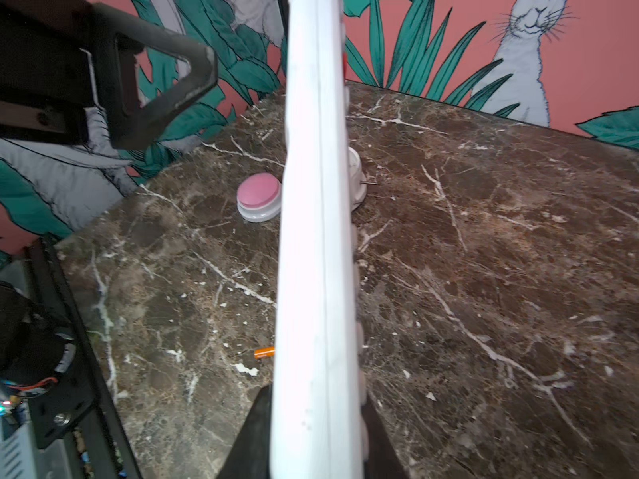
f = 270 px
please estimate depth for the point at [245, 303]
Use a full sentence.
Measured from the camera, the point at [245, 303] is 36.3 centimetres away.

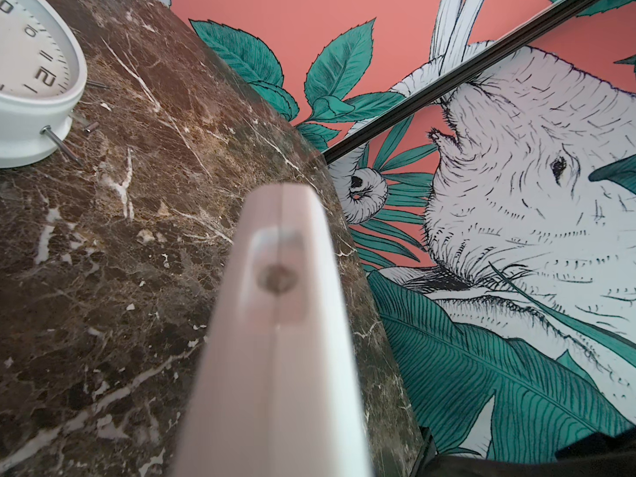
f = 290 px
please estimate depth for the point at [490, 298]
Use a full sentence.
Measured from the camera, the point at [490, 298] is 72.1 centimetres away.

